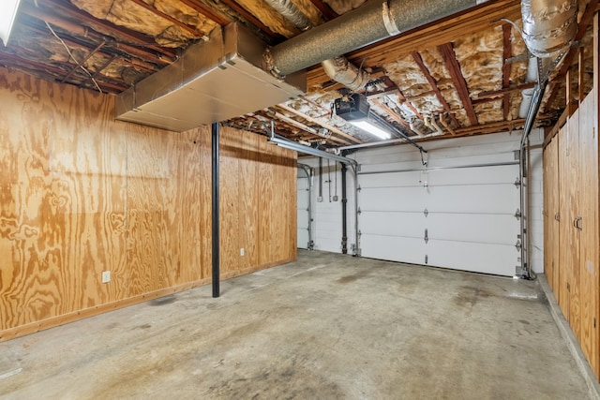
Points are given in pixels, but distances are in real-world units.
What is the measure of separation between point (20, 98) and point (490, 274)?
21.4ft

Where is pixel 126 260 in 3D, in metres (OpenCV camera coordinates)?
(-2.04, 0.71, 3.15)

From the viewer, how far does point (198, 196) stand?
3908 millimetres

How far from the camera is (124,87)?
2.83 meters

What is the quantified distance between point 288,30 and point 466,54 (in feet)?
5.06

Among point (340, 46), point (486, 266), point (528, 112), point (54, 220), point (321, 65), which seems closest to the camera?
point (340, 46)

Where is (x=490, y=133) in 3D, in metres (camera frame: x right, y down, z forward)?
(3.31, -1.15, 4.66)

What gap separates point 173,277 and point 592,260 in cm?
410

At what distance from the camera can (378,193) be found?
5.80m

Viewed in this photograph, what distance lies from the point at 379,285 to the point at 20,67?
4658 mm

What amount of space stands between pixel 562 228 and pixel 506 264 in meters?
2.11

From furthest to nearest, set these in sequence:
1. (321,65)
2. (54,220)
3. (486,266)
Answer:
(486,266)
(54,220)
(321,65)

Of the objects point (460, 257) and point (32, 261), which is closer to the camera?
point (32, 261)

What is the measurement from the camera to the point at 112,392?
172cm

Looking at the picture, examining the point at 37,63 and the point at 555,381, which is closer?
the point at 555,381

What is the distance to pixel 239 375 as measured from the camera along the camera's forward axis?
1888mm

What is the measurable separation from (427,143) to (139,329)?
5.36 metres

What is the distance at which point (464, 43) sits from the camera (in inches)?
83.2

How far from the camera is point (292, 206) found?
560cm

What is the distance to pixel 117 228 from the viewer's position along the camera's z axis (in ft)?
10.1

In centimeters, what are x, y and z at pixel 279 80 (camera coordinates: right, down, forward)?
(-16, -93, 207)

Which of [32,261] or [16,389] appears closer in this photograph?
[16,389]

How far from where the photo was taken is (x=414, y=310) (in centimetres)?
300
